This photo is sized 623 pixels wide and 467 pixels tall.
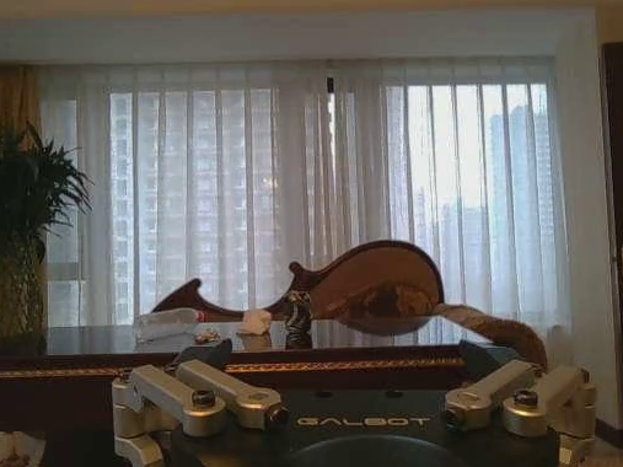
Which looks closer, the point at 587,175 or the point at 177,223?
the point at 587,175

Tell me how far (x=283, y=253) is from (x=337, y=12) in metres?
1.546

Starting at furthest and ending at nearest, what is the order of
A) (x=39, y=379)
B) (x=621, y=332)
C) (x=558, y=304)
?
(x=558, y=304) → (x=621, y=332) → (x=39, y=379)

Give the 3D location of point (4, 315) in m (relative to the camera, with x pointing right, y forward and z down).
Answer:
(-1.564, 2.468, 0.417)

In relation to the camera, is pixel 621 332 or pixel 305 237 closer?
pixel 621 332

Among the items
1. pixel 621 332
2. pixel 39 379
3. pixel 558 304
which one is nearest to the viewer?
pixel 39 379

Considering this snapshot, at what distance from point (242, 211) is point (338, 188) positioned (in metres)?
0.675

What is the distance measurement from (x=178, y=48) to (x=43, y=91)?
1.158m

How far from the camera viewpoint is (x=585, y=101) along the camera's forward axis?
2.538 metres

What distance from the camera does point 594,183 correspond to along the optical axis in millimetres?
2478

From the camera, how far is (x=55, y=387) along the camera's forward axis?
0.983m

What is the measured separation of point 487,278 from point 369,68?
1.680 metres

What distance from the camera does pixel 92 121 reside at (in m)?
3.358

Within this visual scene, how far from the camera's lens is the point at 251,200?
3.305 m

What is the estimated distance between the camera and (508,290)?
325.4 cm

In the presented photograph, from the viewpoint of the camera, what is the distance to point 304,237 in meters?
3.293

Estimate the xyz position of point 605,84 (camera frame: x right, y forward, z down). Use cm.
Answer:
(145.3, 232.8, -74.0)

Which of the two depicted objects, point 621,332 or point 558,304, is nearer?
point 621,332

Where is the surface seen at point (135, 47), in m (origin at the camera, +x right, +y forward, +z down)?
(-1.045, 2.890, -1.111)

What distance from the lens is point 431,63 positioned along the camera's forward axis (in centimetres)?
338.3

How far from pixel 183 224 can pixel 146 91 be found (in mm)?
961

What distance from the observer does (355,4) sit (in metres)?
2.423

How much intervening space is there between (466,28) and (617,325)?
175.2cm
